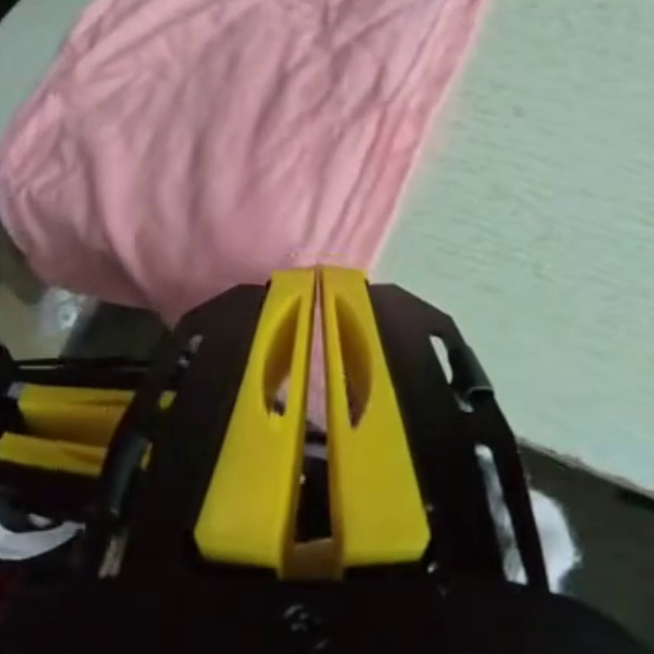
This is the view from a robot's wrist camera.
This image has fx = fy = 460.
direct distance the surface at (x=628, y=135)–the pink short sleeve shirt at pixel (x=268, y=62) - 0.190 meters
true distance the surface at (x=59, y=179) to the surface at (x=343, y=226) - 0.205 meters
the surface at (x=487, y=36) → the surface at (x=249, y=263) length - 0.169 meters
